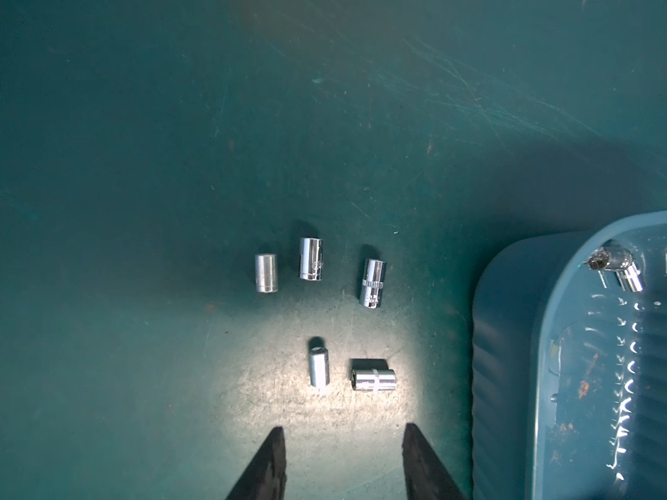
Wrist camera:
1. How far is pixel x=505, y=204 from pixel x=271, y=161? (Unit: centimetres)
Roughly 14.3 centimetres
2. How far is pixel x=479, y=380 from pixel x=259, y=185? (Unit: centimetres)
Roughly 16.5 centimetres
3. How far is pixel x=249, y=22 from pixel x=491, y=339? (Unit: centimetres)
Roughly 19.5 centimetres
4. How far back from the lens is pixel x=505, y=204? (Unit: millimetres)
Roughly 172 millimetres
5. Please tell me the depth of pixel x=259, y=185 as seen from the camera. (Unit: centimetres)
Roughly 14.8 centimetres
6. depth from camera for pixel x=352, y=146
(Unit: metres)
Roughly 0.153 metres
